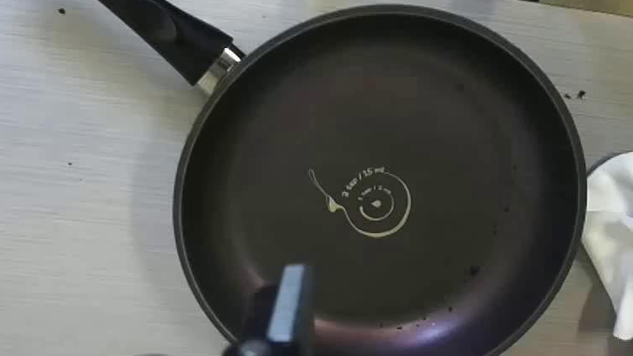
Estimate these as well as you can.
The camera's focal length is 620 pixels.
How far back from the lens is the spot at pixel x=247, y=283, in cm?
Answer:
In this image, the depth of the spot at pixel x=247, y=283 is roughly 54.0 centimeters.
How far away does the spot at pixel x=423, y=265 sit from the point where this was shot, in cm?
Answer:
The spot at pixel x=423, y=265 has a depth from the camera of 54.2 centimeters.
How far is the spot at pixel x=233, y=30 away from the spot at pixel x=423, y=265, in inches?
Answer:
The direct distance between the spot at pixel x=233, y=30 and the spot at pixel x=423, y=265 works out to 9.9 inches.
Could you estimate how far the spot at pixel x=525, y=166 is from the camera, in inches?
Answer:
The z-distance from the camera to the spot at pixel x=525, y=166 is 20.1 inches.
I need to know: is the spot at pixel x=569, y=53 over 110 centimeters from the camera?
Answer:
nope
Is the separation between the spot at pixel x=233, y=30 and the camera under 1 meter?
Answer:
yep
